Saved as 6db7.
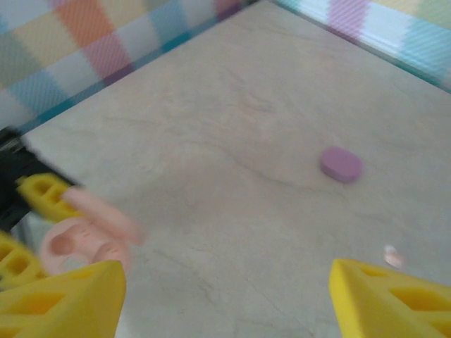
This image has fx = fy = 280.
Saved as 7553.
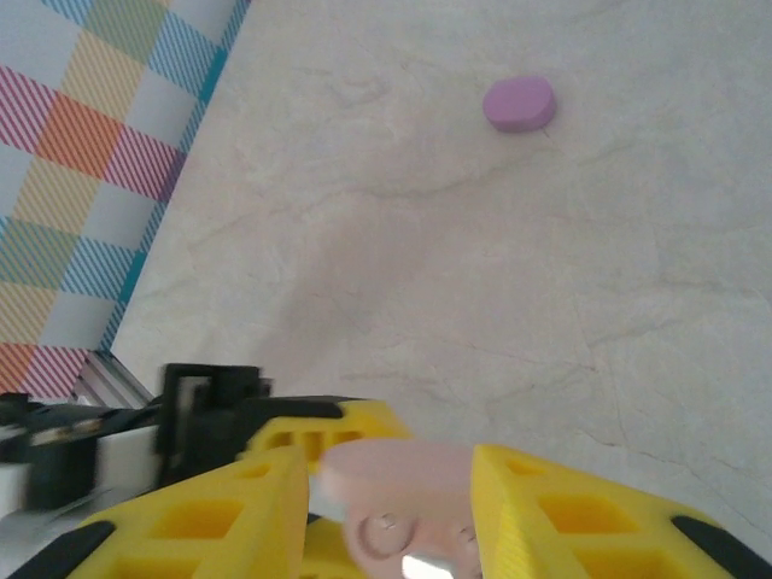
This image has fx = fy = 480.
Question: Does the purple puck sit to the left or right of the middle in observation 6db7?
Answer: Right

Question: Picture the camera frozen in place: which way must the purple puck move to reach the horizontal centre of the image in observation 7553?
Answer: Left

